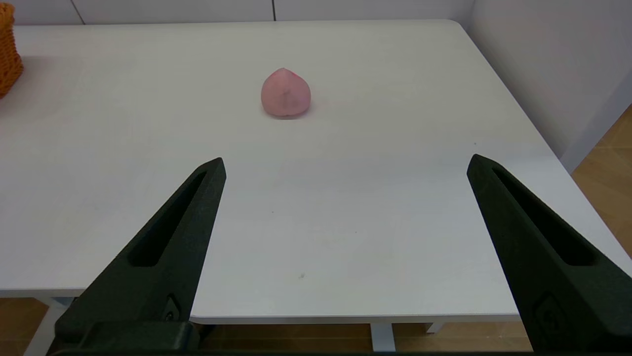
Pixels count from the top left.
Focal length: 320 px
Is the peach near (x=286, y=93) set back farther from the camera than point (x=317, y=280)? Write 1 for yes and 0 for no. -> 1
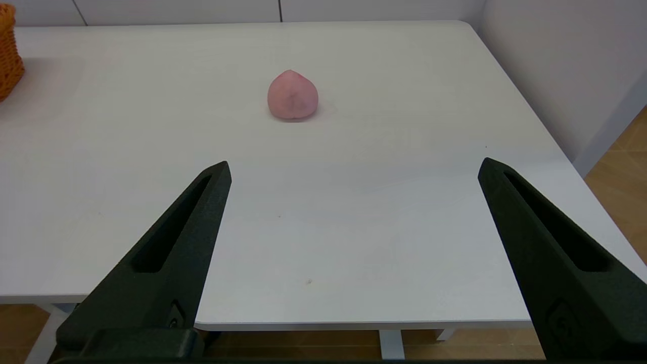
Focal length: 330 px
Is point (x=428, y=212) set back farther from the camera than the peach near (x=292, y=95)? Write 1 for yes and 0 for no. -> 0
